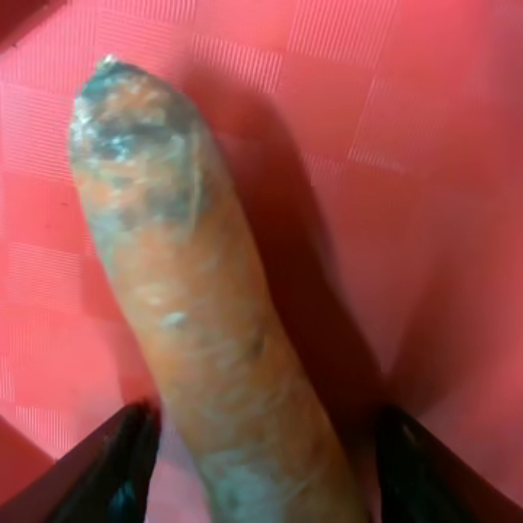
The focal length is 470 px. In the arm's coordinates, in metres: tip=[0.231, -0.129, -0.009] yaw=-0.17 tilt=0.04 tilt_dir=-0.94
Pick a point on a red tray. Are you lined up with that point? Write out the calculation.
Red tray: pixel (497, 218)
Going straight down, the gripper lands at: (260, 421)
Offset right in the picture ≈ 0.039 m
Offset up in the picture ≈ 0.045 m
Picture right, in the arm's axes = (cos(yaw), sin(yaw)) = (cos(-0.17), sin(-0.17)) = (0.986, -0.169)
Picture up, in the arm's axes = (-sin(yaw), cos(yaw)) = (0.169, 0.986)
Move = offset right · picture right + offset up · picture up = 0.039 · (0.986, -0.169) + 0.045 · (0.169, 0.986) = (0.046, 0.038) m
New position = tip + move = (0.231, -0.129) + (0.046, 0.038) = (0.277, -0.091) m
Length of the move = √(0.046² + 0.038²) = 0.060 m
Lined up (within 0.02 m)? 0.060 ≥ 0.02, so no
